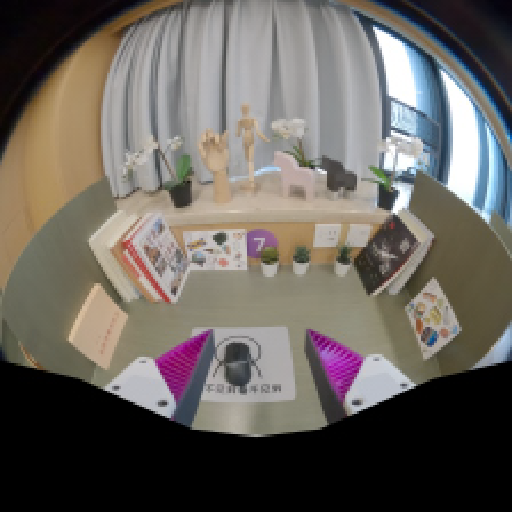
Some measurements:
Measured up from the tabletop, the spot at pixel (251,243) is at 94 mm.
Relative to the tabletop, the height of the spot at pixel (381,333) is 0 mm.
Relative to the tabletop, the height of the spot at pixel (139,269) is 141 mm.
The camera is 466 mm above the tabletop.
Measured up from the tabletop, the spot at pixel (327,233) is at 132 mm.
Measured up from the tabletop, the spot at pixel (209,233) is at 138 mm.
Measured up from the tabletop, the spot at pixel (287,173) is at 296 mm.
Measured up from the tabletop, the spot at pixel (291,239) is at 107 mm.
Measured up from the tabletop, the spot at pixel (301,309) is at 0 mm.
